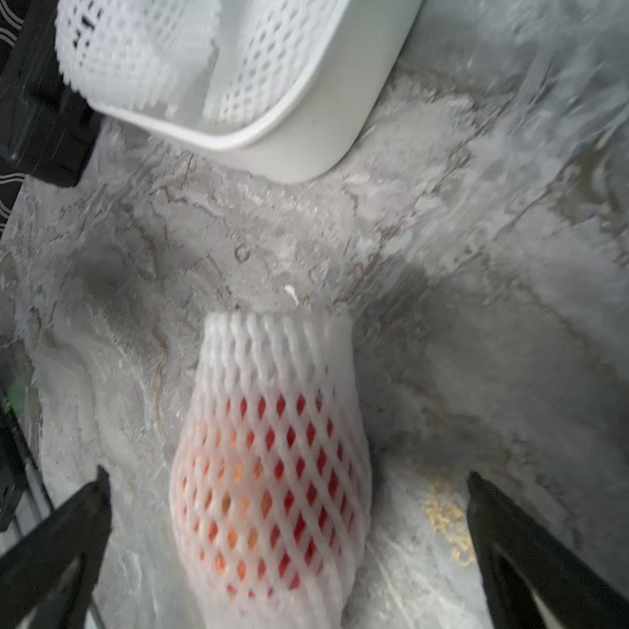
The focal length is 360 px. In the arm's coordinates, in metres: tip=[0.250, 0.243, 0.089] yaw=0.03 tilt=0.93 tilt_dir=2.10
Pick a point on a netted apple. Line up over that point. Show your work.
Netted apple: at (271, 468)
Spot straight below the gripper: (365, 482)
Offset right in the image ~ -0.022 m
Offset up in the image ~ 0.006 m
Image right, in the arm's axes = (cos(yaw), sin(yaw)) = (cos(0.03), sin(0.03)) = (1.000, 0.030)
Image up, in the arm's axes = (-sin(yaw), cos(yaw)) = (-0.030, 1.000)
Move = offset right * image right + offset up * image up = -0.022 * (1.000, 0.030) + 0.006 * (-0.030, 1.000) = (-0.022, 0.005) m
New position = tip + move = (0.250, 0.243) + (-0.022, 0.005) = (0.228, 0.248) m
Distance to move = sqrt((-0.022)**2 + 0.005**2) = 0.023 m
Lined up before moving (within 0.02 m)? 0.023 >= 0.02, so no
